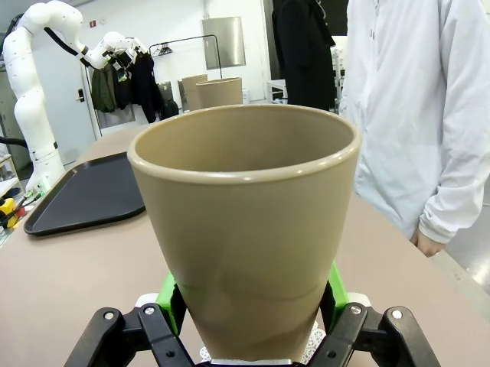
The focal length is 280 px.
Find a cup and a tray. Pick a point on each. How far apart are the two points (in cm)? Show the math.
Cup: at (222, 92), depth ~ 46.2 cm
Tray: at (97, 193), depth ~ 49.0 cm
Offset in the image plane ~ 30.5 cm
Depth offset = 49.0 - 46.2 = 2.8 cm
Total distance = sqrt(offset in the image plane**2 + depth offset**2) = sqrt(30.5**2 + 2.8**2) = 30.6 cm
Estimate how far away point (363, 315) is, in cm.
8.8
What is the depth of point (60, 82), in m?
3.41
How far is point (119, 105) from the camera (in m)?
3.52
